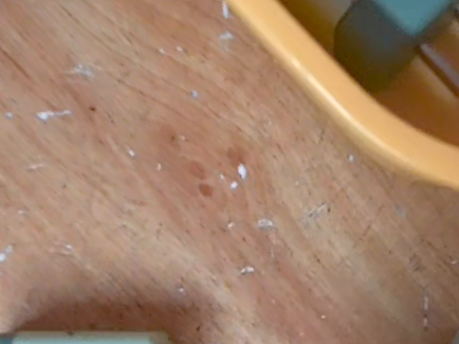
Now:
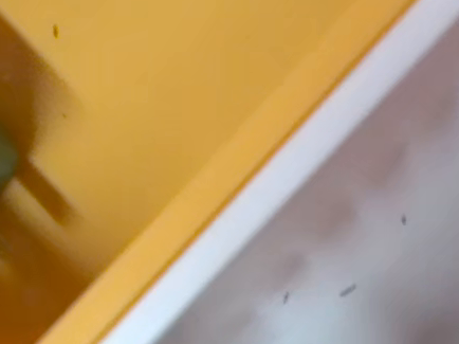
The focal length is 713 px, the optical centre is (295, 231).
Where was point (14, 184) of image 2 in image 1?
out of view
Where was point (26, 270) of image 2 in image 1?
out of view
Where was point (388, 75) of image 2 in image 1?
out of view
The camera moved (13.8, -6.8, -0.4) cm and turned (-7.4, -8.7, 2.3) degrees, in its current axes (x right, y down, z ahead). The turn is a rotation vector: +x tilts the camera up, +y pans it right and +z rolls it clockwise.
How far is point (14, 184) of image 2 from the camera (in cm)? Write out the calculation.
In image 1: out of view, so can't triangulate
Estimated depth ≈ 17.5 cm
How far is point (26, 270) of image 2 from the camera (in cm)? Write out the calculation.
In image 1: out of view, so can't triangulate
Estimated depth ≈ 17.4 cm
